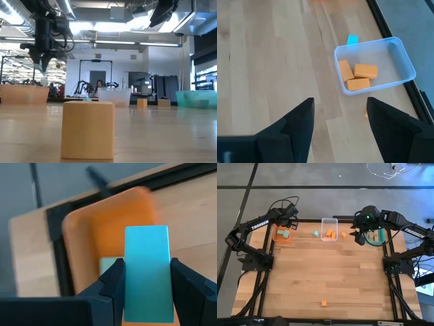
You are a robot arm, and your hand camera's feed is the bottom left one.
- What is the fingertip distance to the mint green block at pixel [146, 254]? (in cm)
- Approx. 1.6 cm.
